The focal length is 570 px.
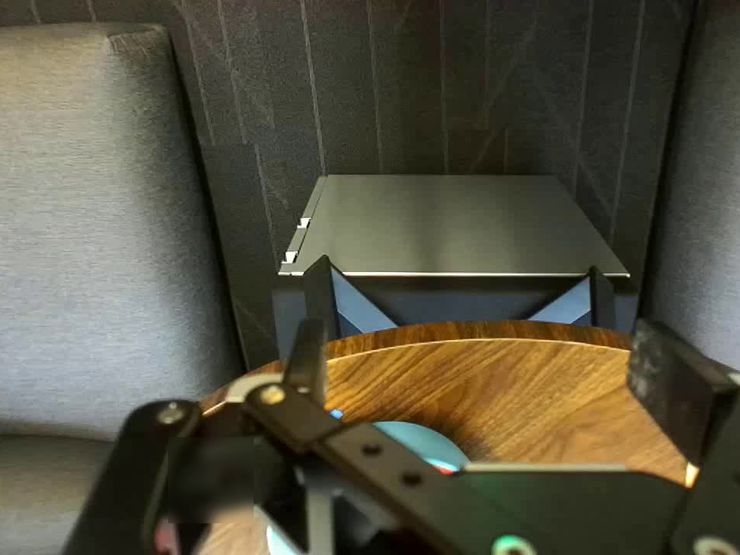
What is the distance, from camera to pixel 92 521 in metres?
0.08

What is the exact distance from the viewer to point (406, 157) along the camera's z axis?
1048mm

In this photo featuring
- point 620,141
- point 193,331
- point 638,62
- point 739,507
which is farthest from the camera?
point 193,331

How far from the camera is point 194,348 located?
3.829ft

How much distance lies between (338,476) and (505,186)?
3.109 feet

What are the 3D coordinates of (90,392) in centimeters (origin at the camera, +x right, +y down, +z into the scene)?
(-60.8, 25.1, 123.1)

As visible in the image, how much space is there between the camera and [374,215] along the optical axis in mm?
879

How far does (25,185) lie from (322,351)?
3.476 ft

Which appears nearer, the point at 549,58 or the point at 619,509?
the point at 619,509

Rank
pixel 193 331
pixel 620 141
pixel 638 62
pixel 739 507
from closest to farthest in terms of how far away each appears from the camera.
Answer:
pixel 739 507 → pixel 638 62 → pixel 620 141 → pixel 193 331

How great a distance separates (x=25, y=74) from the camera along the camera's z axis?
0.91 m

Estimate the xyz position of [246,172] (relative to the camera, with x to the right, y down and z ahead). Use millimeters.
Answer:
(-239, -204, 1096)

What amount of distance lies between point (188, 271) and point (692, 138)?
925mm

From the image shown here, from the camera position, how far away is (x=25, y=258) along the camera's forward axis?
1075mm

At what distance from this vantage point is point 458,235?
31.81 inches

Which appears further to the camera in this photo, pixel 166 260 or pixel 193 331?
pixel 193 331

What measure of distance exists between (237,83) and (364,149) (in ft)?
0.84

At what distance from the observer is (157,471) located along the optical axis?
91 mm

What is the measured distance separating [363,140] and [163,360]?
1.980 feet

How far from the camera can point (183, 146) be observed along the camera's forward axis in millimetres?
1049

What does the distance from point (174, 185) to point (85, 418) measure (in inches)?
24.11

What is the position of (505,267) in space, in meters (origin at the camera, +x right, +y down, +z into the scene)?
(0.171, -0.012, 0.715)
